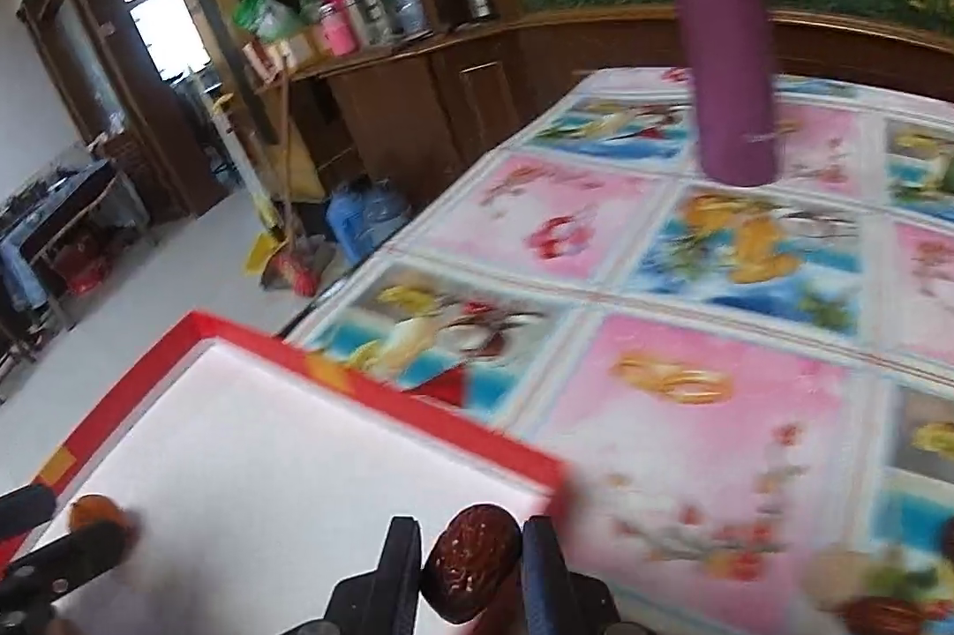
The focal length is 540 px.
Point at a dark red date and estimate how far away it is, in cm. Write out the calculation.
Location: (471, 560)
Edge pixels: (437, 613), (505, 510)
Apparent size = √((505 − 437)² + (613 − 510)²) = 123 px
True size ≈ 2.8 cm
Distance = focal length × true size ÷ apparent size = 540 × 2.8 ÷ 123 = 12.3 cm
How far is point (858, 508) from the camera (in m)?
0.16
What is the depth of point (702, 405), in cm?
21.2
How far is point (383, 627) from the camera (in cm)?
8.1
